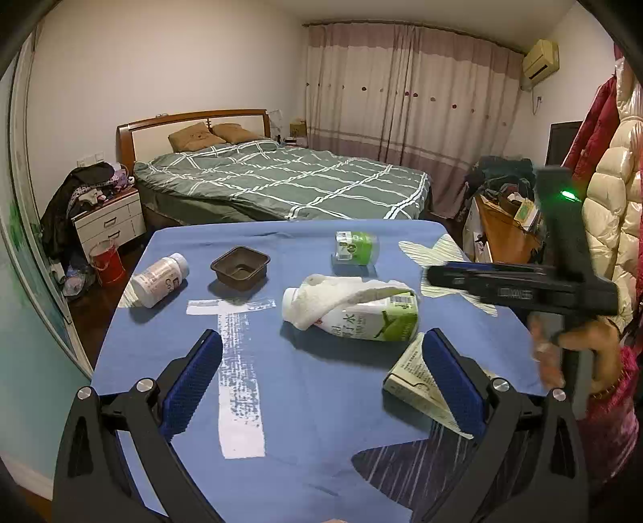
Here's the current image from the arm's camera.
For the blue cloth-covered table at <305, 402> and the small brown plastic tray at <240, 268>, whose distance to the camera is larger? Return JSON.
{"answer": "small brown plastic tray"}

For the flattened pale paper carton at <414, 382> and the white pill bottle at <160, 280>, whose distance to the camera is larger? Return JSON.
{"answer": "white pill bottle"}

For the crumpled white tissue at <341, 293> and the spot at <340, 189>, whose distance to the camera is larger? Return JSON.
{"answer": "spot at <340, 189>"}

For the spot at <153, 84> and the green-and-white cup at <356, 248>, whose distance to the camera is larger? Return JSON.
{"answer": "spot at <153, 84>"}

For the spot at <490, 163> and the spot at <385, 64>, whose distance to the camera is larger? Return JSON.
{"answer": "spot at <385, 64>"}

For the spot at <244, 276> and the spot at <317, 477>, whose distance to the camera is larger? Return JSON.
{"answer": "spot at <244, 276>"}

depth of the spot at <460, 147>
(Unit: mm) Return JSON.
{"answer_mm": 2325}

